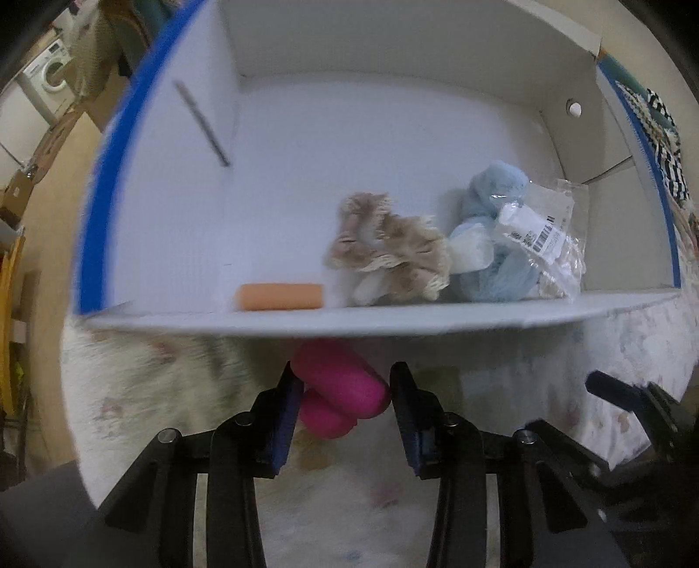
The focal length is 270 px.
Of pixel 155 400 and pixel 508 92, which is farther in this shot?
pixel 508 92

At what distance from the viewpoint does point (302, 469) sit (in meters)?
0.138

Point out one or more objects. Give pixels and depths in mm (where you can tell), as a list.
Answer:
- washing machine (50, 72)
- clear plastic bag (545, 236)
- orange foam block (279, 297): 153 mm
- white patterned sheet (174, 393): 143 mm
- striped cloth (664, 144)
- beige fluffy scrunchie (388, 249): 148 mm

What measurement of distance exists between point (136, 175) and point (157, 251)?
33mm

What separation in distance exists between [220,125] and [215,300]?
123 millimetres

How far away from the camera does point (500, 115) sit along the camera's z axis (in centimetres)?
19.3

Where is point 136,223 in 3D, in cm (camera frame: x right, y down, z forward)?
(-7.6, -2.7, 7.3)

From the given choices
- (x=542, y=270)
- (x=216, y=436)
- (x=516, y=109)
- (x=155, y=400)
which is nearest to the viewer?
(x=216, y=436)

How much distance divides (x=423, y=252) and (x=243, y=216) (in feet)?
0.401

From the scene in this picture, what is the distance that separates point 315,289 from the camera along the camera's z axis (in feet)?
0.511

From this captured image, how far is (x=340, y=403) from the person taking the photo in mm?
101

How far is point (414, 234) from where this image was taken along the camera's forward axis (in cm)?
13.3

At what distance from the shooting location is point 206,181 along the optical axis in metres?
0.137

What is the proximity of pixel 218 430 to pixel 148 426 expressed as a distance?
0.126m

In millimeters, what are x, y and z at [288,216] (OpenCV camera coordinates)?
(-39, -55, 172)

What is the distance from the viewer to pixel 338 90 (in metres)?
0.182

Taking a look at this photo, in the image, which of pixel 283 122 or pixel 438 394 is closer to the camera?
pixel 438 394

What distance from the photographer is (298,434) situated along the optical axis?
0.145m
